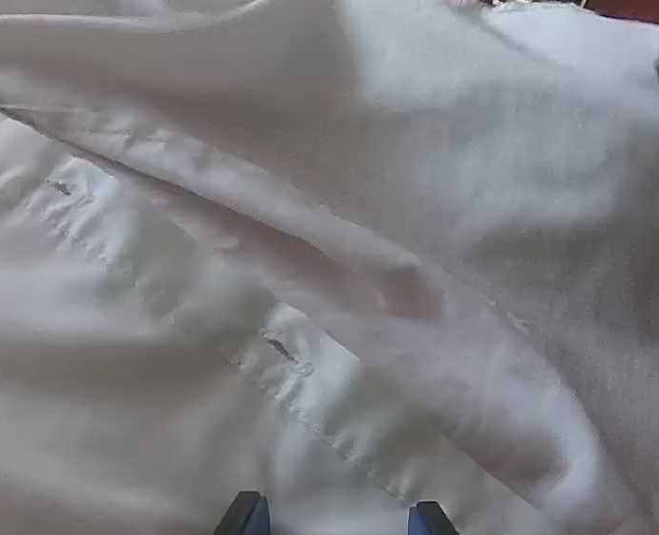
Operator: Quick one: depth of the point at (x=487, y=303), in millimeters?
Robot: 203 millimeters
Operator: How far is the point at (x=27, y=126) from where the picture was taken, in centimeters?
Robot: 21.3 centimeters
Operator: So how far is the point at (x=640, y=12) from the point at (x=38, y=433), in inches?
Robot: 16.8 inches
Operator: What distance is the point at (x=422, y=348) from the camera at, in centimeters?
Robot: 19.6 centimeters
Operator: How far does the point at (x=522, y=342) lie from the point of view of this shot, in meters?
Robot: 0.197 meters
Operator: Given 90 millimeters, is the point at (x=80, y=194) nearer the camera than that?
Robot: no
